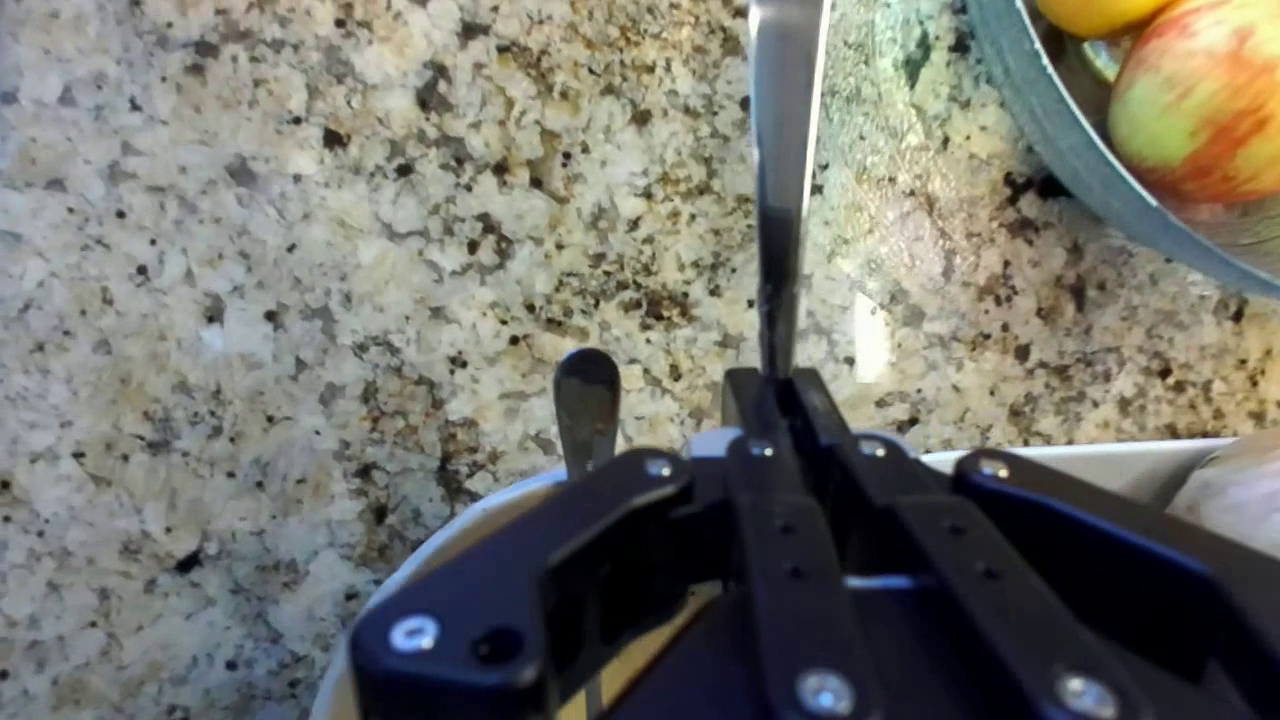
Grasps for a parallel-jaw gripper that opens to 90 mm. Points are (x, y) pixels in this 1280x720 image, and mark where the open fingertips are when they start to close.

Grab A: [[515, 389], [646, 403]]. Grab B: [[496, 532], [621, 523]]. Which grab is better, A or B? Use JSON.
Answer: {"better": "A", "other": "misses"}

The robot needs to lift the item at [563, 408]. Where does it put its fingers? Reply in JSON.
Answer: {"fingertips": [[518, 397], [641, 395]]}

